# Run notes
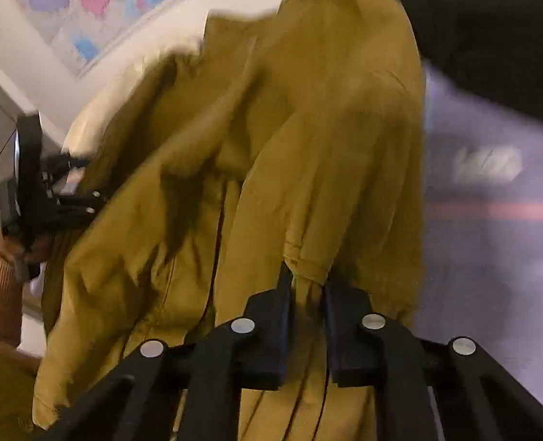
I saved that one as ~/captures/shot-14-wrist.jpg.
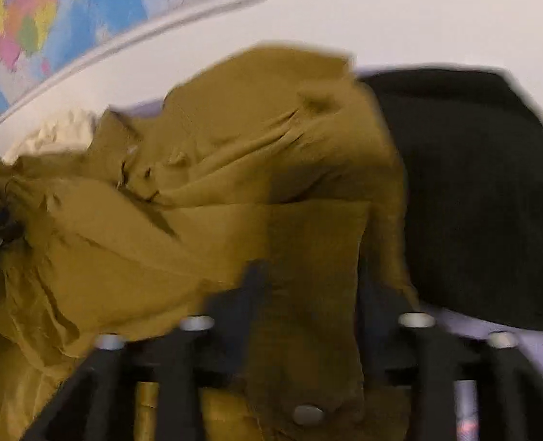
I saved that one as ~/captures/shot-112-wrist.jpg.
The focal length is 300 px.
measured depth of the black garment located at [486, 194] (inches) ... 5.4
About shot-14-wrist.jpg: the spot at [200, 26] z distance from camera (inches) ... 16.2
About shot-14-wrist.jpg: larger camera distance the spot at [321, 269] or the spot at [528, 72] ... spot at [528, 72]
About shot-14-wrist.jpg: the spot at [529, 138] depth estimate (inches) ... 5.1
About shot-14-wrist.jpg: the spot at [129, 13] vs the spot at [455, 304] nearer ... spot at [455, 304]
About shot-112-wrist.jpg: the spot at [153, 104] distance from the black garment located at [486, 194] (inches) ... 15.5
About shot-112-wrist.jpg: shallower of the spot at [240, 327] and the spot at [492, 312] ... spot at [240, 327]
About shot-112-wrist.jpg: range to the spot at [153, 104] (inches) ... 14.4
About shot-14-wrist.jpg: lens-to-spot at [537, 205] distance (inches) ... 4.5
